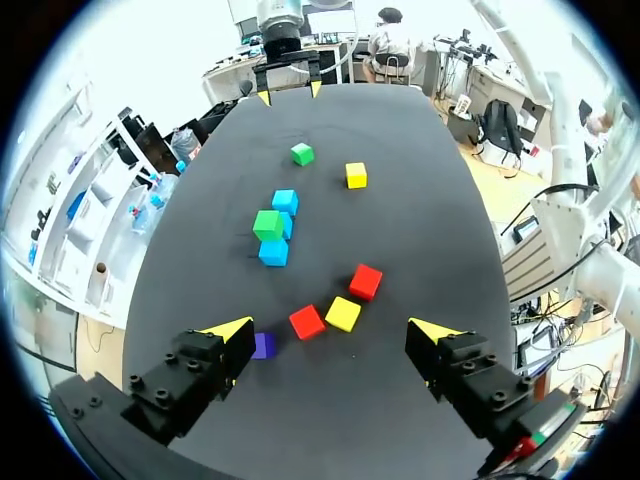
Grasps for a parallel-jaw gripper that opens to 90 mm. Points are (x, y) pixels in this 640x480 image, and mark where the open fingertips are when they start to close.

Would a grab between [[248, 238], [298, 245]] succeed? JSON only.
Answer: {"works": true}

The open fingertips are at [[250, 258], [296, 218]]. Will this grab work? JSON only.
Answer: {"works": true}

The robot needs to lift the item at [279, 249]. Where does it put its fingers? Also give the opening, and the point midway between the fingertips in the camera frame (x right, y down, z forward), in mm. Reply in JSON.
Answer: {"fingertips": [[248, 236], [299, 238]], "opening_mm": 76, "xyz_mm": [-77, -10, 278]}

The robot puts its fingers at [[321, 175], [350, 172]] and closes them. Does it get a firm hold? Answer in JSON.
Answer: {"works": false, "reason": "finger_hits_object"}

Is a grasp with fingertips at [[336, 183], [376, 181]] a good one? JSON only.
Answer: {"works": true}

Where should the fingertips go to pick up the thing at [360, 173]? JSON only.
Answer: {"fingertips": [[340, 180], [370, 178]]}

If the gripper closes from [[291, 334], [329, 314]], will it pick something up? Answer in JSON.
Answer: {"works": false, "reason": "blocked"}

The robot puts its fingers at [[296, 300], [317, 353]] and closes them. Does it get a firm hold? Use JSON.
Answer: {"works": true}

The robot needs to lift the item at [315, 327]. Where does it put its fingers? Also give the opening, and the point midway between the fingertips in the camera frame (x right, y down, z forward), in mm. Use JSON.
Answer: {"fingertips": [[299, 296], [322, 353]], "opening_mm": 77, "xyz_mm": [-23, 96, 240]}

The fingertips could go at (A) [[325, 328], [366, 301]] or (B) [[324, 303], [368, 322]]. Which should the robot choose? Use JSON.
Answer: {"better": "B", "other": "blocked"}

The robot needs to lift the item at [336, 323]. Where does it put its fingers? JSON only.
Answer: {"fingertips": [[326, 305], [361, 327]]}

